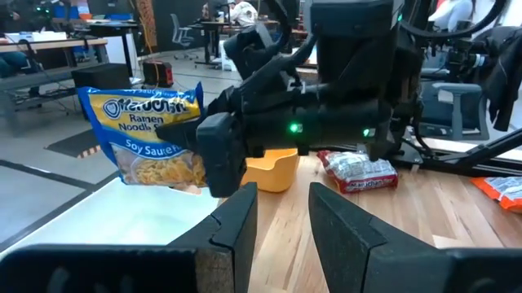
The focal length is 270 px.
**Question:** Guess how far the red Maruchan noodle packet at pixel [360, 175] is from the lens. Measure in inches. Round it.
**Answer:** 18 inches

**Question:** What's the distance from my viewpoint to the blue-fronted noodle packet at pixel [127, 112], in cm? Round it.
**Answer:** 25 centimeters

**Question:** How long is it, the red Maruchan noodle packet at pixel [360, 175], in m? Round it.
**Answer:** 0.12 meters

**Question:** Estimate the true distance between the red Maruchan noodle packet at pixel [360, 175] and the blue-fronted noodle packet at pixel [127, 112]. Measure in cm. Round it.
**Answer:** 37 centimeters

